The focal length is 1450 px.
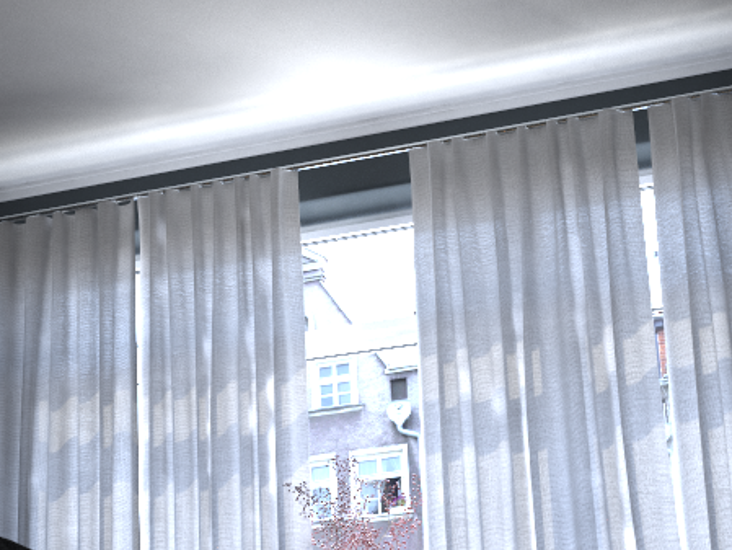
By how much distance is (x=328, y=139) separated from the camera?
575 centimetres

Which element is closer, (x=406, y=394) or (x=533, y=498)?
(x=533, y=498)

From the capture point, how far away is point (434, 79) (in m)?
5.40

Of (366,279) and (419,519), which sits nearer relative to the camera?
(419,519)

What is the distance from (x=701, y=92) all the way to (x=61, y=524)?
111 inches

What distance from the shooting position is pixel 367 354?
5663mm

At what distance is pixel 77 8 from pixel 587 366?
203 cm

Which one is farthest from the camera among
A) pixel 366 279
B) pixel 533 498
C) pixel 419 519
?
pixel 366 279

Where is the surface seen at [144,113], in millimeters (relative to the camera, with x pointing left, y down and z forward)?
(817, -592, 5617)

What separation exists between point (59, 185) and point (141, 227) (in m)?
0.58

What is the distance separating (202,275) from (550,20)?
1604 mm

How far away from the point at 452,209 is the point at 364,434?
0.95 m

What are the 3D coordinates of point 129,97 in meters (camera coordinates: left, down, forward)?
(0.85, -0.64, 5.49)

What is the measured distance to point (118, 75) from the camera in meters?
5.34

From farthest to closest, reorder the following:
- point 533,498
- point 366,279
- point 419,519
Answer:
1. point 366,279
2. point 419,519
3. point 533,498

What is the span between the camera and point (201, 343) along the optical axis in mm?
5445

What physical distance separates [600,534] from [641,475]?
240 mm

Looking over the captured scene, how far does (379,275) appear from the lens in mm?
5750

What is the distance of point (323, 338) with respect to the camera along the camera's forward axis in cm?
573

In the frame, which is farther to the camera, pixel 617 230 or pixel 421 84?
pixel 421 84

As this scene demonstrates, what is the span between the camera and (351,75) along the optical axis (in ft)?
17.6

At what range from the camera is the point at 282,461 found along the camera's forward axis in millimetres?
5183

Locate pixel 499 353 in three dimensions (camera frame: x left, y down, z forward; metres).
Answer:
(-0.47, 0.27, 5.06)
